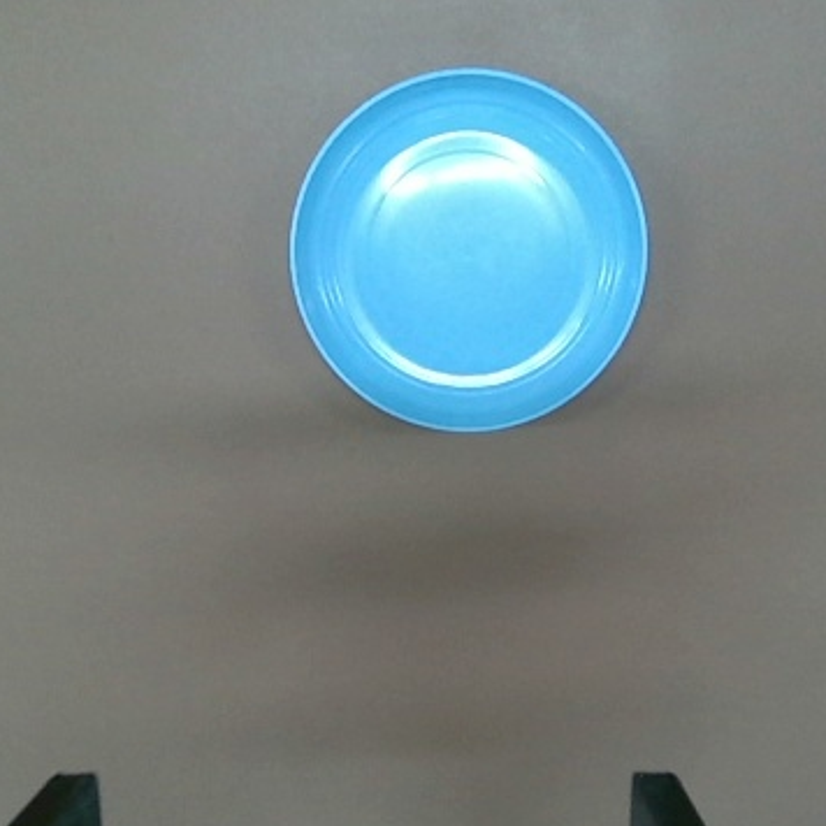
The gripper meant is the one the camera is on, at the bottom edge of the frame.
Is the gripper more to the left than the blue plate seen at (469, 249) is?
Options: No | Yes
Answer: Yes
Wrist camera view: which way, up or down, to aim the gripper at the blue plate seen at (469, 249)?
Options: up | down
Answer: up
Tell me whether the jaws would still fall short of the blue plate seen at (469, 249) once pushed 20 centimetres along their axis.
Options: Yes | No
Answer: Yes
